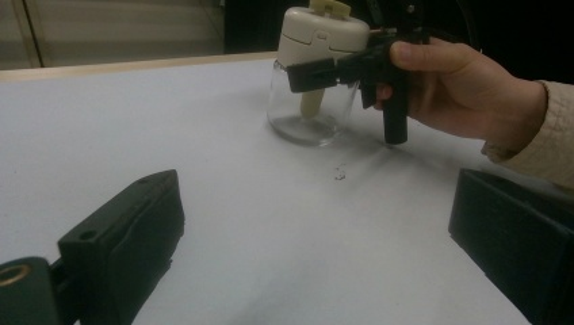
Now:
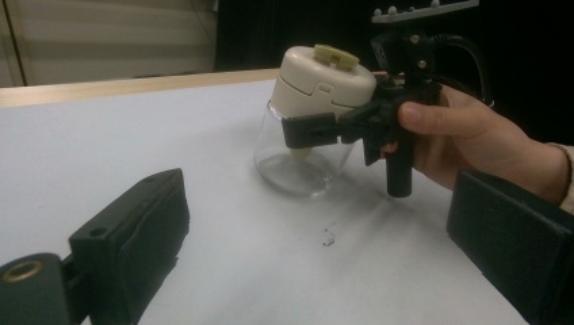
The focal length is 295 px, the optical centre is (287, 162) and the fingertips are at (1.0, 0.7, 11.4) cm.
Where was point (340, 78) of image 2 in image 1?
[334, 25]
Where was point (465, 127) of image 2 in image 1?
[450, 62]
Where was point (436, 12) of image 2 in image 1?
out of view
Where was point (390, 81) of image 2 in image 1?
[384, 32]
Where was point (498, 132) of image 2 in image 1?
[480, 63]
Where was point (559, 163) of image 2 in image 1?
[537, 92]
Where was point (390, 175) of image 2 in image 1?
[387, 124]
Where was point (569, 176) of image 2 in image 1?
[546, 103]
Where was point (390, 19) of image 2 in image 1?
out of view
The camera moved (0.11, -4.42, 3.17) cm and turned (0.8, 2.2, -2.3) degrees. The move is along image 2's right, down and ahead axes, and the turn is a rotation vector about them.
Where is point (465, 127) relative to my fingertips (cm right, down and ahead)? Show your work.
Same point in image 1: (450, 62)
Lens distortion: small
Corrected for the turn = (450, 62) rotated by (-0.8, -2.2, 2.3) degrees = (439, 75)
Parallax in y = 75 - 127 = -52 px
Pixels from centre = 75 - 162 = -87 px
Depth = (focal length × move down - pixels from centre × move ahead) / parallax = (295 × (-4.42) - (-87) × 3.17) / (-52) = (-1303.9 - (-275.79)) / (-52) = -1028.11 / (-52) = 19.8 cm
Right of the camera = (x - centre x) × depth / focal length = (465 - 287) × 19.8 / 295 = 11.9 cm
Down from the camera = (y - centre y) × depth / focal length = (127 - 162) × 19.8 / 295 = -2.3 cm
Offset = (right, down, depth) - fingertips = (11.9, -2.3, 19.8) - (1.0, 0.7, 11.4) = (10.9, -3.0, 8.4) cm
Is that point where the fingertips would close? no
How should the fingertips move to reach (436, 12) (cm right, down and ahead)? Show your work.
Same point in image 1: out of view, so can't triangulate
Depth by eye ≈ 20.6 cm
Right of the camera ≈ 10.6 cm
Down from the camera ≈ -10.6 cm
Offset = (right, down, depth) - fingertips = (10.6, -10.6, 20.6) - (1.0, 0.7, 11.4) = (9.6, -11.3, 9.2) cm
Is that point where the fingertips would close? no
